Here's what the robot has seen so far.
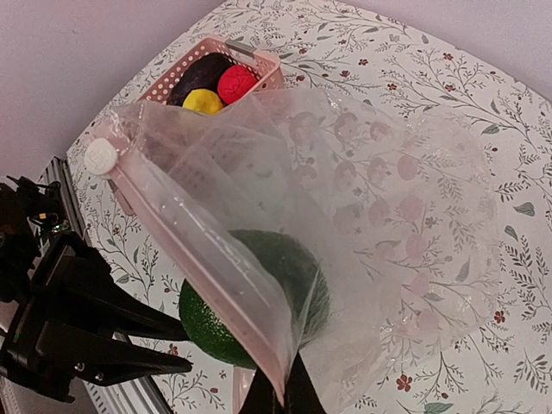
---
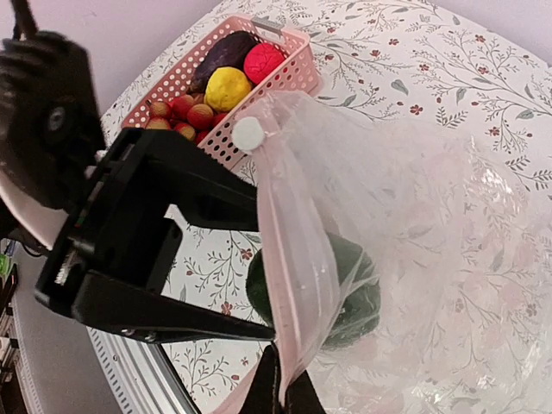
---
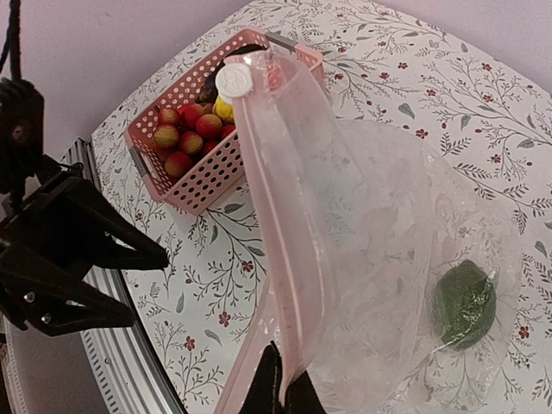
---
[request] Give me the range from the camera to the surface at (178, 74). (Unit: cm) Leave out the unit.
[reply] 62.0
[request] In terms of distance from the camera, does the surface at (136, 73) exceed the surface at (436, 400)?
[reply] yes
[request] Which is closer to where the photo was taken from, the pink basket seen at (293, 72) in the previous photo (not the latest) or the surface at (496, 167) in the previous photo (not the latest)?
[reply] surface at (496, 167) in the previous photo (not the latest)
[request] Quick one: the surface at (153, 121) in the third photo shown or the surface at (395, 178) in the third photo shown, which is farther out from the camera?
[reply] surface at (153, 121) in the third photo shown
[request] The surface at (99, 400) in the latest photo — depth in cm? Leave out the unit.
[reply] 34.8
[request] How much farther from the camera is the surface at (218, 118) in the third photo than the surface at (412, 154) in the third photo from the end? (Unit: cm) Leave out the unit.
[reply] 7.1
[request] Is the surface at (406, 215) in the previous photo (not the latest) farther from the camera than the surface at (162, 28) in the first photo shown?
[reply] no
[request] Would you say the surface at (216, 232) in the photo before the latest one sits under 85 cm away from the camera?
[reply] yes
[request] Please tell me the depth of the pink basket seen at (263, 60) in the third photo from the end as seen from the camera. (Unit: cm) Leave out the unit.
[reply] 39.1
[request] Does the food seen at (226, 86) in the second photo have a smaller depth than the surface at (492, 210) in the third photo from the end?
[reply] no
